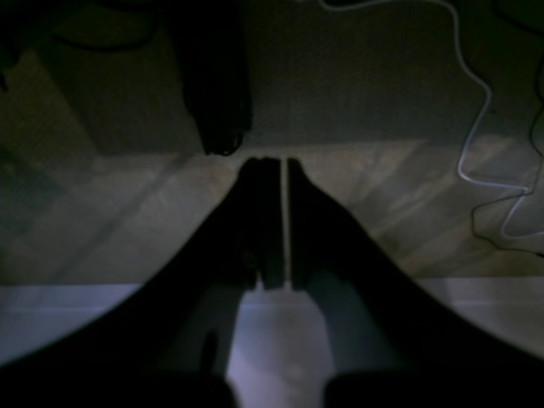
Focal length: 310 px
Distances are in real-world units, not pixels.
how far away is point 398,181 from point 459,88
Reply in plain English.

Measured point to point, point 459,88 and point 398,181 are 26.0 cm apart.

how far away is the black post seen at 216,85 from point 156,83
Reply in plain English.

Measured point to point, point 156,83 and the black post seen at 216,85 are 13.3 cm apart.

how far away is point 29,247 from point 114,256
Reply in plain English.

Measured point to point, point 114,256 and point 29,247 are 25.8 cm apart.

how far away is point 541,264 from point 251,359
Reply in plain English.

Measured point to point, point 251,359 and point 541,264 are 113.2 cm apart.

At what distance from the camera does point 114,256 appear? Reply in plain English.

The camera's distance to point 114,256 comes out to 107.2 cm.

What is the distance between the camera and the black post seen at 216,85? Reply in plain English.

The range from the camera to the black post seen at 216,85 is 57.6 cm.

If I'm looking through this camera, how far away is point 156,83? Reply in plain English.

From the viewpoint of this photo, point 156,83 is 61.9 cm away.

